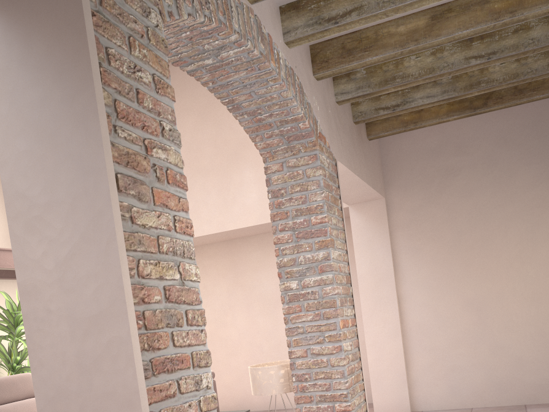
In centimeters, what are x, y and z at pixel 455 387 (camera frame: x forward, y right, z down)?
(537, 185, 180)

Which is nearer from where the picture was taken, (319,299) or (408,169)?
(319,299)

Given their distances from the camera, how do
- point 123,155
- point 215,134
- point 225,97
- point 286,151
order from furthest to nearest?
point 215,134 > point 286,151 > point 225,97 > point 123,155

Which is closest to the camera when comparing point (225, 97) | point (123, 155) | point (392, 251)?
point (123, 155)

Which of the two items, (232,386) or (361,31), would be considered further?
(232,386)

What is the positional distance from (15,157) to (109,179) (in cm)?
34

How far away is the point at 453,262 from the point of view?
5.58m

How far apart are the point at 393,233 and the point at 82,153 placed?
455 cm

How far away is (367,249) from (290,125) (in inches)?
98.7

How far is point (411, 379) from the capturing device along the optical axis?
18.2 feet

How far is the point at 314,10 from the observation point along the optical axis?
341cm

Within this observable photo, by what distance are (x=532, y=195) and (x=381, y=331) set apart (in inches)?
76.5

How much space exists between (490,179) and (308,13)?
117 inches

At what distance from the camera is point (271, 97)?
11.3 ft

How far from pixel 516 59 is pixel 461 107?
0.70 metres

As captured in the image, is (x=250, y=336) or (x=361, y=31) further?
(x=250, y=336)

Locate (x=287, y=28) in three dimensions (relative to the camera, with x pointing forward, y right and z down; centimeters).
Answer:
(346, 8, -96)

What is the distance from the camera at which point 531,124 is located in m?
5.51

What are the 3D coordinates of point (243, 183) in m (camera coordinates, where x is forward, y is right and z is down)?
(6.57, -0.35, -0.23)

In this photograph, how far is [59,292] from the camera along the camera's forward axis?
1.66 meters

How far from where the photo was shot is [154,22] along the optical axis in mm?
2106

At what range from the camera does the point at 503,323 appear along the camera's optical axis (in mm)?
5308

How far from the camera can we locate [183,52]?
2.89m
